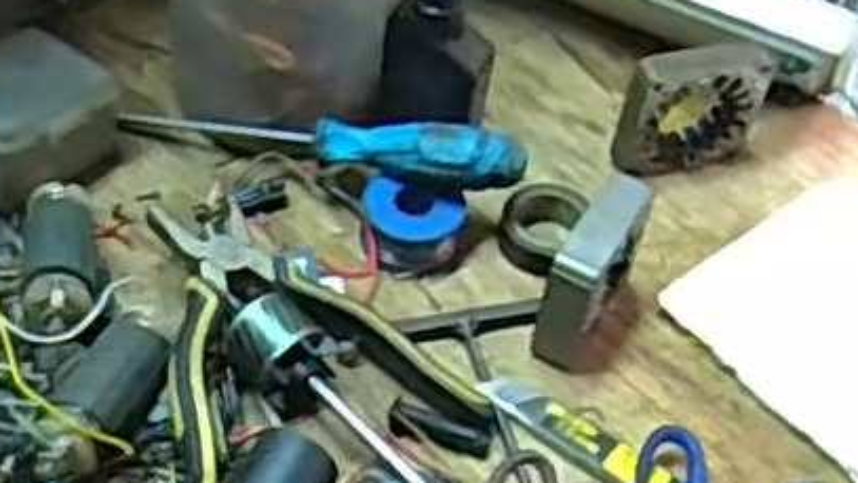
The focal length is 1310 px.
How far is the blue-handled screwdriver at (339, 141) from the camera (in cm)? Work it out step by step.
Edges: (120, 124), (512, 139)
Actual size across the view ≈ 21.6 cm
Size in pixels = √((512 − 120)² + (139 − 124)²) = 392 px
Depth = focal length × actual size / size in pixels = 1310 × 21.6 / 392 = 72.2 cm
